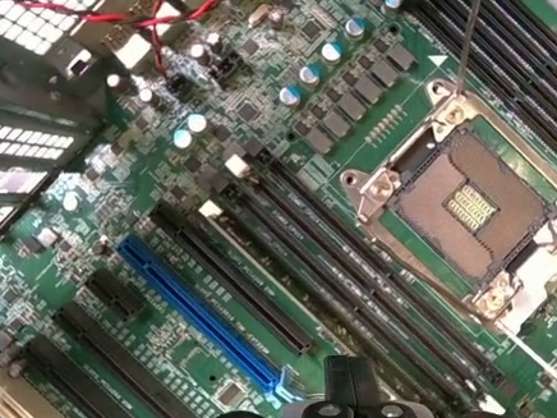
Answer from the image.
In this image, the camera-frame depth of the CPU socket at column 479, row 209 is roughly 22.1 cm.
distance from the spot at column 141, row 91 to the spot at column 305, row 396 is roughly 15.1 cm
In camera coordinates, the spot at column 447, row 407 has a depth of 22.2 cm.
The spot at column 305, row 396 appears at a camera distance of 22.7 cm.
